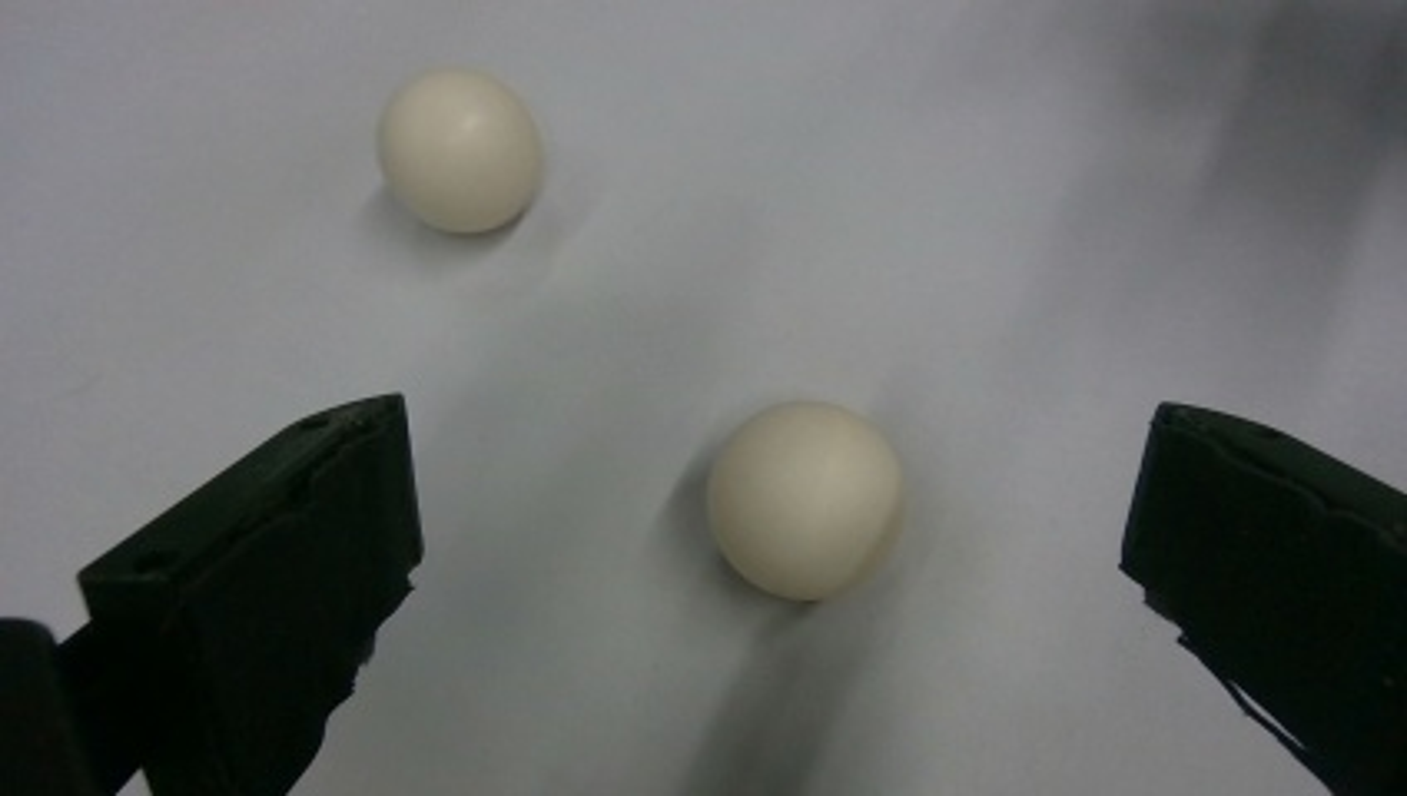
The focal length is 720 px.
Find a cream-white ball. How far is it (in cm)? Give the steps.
Position in the image: (808, 472)
Edge pixels: (804, 402), (804, 598)
Size in the image = 598 − 402 = 196 px
Physical size ≈ 3.7 cm
Depth = focal length × physical size / size in the image = 720 × 3.7 / 196 = 13.6 cm
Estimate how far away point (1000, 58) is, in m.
0.224
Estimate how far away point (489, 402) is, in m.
0.178
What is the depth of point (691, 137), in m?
0.211
